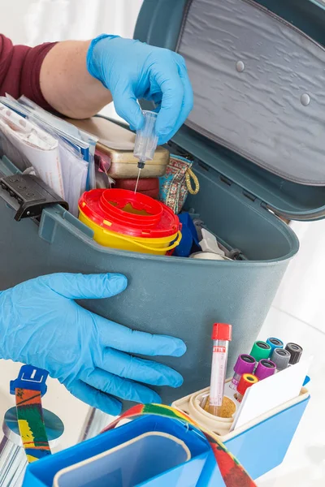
gripper aperture needed for the blue latex glove at [143, 81]? A rough figure will do. Answer: Approximately 85 millimeters
the depth at the blue plastic bin at [203, 463]? A rough figure will do. Answer: Approximately 654 millimeters
Give me the depth of the white paper at [271, 393]. A rough figure will do. Answer: Approximately 721 millimeters
Please tell me the depth of the blue latex glove at [143, 81] as seen from the camera. A rough figure will do. Answer: Approximately 906 millimeters
Need to know how long the plastic lid at [129, 213] is before moving on. A rough figure will do. Answer: Approximately 103 millimeters
